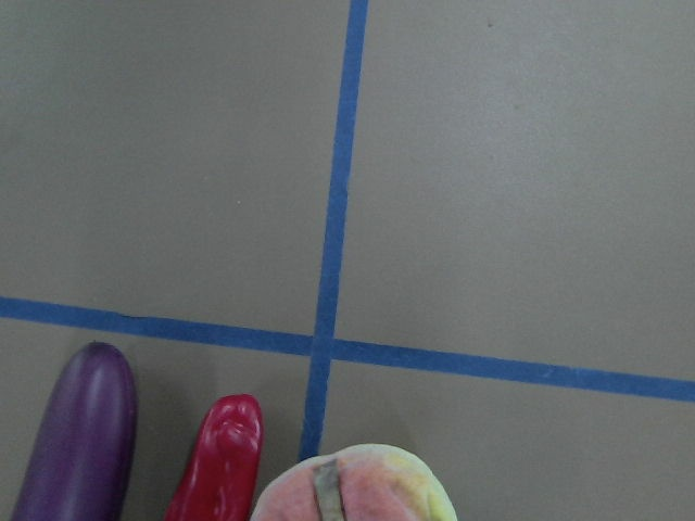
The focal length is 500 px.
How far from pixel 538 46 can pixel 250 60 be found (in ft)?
0.522

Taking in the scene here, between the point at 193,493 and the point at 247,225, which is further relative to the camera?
the point at 247,225

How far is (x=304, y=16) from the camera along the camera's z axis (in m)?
0.280

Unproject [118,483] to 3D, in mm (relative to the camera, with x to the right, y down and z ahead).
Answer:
(-96, 95, 210)

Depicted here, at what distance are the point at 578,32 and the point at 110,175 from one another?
26.7 centimetres

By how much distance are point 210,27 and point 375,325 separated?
18.8 cm

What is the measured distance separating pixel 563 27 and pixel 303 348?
0.744ft

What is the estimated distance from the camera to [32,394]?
0.241 m

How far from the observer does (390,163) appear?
0.264 meters

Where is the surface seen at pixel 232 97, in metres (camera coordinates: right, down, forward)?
(-0.062, -0.087, 0.271)

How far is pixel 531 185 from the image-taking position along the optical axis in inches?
10.30

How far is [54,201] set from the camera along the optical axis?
0.852ft

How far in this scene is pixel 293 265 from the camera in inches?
9.99

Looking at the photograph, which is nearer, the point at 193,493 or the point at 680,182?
the point at 193,493

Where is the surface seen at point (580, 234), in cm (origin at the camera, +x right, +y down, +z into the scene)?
(11.9, -1.2, 25.7)

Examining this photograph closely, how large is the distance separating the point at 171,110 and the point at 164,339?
0.122m

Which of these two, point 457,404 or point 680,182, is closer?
point 457,404

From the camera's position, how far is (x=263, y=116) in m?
0.269

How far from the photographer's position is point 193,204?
0.851 ft

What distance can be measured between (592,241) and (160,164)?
8.96 inches

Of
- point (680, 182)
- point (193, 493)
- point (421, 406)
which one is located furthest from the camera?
point (680, 182)

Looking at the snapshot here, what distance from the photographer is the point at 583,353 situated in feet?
0.805

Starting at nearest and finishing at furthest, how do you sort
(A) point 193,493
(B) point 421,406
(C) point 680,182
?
(A) point 193,493, (B) point 421,406, (C) point 680,182
